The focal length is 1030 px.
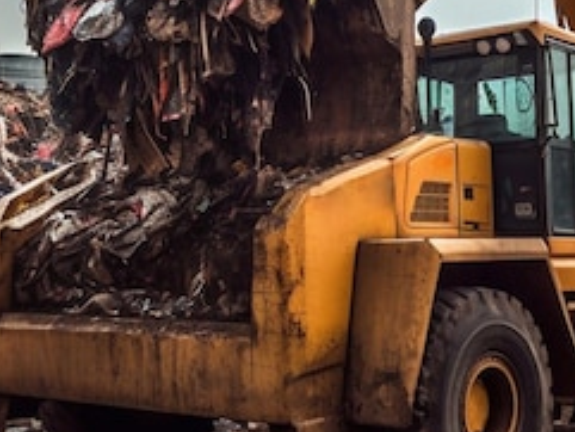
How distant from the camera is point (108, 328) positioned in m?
5.08

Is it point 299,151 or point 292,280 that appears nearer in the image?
point 292,280

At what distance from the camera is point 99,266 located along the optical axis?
5.49m

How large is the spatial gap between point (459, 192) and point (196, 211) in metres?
1.38

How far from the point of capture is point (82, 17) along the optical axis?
16.9 ft

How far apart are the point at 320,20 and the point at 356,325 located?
166 cm

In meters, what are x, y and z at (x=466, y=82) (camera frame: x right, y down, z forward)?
(1.07, -0.80, 6.07)

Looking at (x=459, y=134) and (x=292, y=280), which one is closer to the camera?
(x=292, y=280)

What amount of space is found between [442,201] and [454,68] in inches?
46.8

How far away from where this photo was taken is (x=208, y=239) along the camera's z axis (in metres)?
5.26

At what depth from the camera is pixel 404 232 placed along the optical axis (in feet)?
16.3

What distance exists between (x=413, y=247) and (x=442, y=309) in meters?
0.38

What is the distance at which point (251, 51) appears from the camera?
4993mm

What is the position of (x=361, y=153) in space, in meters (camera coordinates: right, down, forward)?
(0.38, -0.32, 5.29)

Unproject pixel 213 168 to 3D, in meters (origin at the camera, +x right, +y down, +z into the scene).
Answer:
(-0.39, -0.26, 5.47)

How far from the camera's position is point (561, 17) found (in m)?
7.74

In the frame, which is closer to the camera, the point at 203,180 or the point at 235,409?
the point at 235,409

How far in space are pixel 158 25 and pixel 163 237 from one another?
1.12 metres

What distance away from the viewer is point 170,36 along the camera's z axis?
16.0 feet

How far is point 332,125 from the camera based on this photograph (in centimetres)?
549

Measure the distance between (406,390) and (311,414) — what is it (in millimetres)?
430
